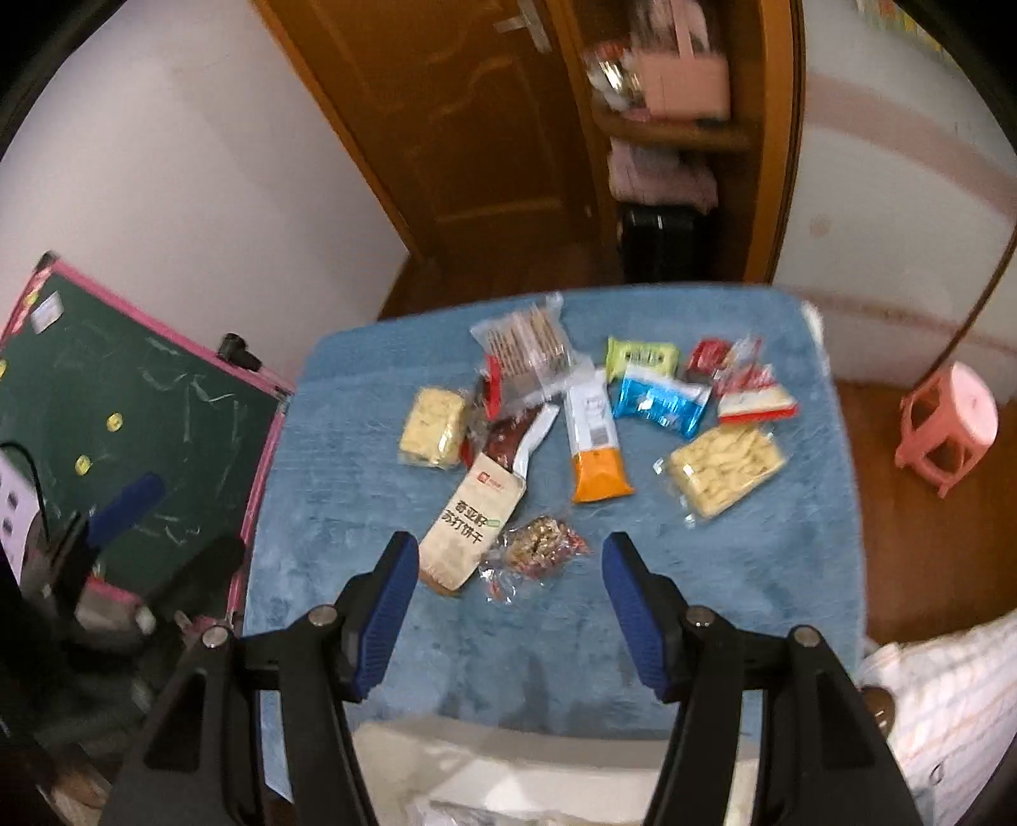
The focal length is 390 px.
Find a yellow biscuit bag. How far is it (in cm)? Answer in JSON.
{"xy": [724, 473], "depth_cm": 27.1}
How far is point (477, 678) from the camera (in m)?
0.283
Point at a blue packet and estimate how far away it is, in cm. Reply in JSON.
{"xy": [661, 401], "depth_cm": 32.0}
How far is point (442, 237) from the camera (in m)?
1.498
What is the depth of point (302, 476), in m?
0.426
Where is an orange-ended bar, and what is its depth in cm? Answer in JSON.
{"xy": [594, 439], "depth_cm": 32.5}
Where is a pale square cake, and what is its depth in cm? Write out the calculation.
Location: (433, 426)
Endpoints: (427, 466), (444, 389)
Apparent size = √((444 − 427)² + (466 − 389)²) = 79 px
Real size ≈ 7.8 cm
Depth = focal length × real size ÷ apparent size = 390 × 7.8 ÷ 79 = 38.5 cm
